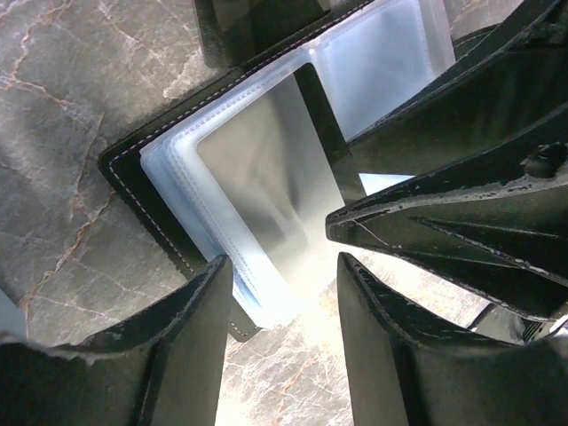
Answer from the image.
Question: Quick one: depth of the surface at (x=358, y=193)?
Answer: roughly 17.0 centimeters

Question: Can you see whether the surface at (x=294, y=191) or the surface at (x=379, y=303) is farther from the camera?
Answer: the surface at (x=294, y=191)

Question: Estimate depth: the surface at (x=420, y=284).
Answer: roughly 23.6 centimeters

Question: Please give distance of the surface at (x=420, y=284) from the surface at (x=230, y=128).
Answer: roughly 16.3 centimeters

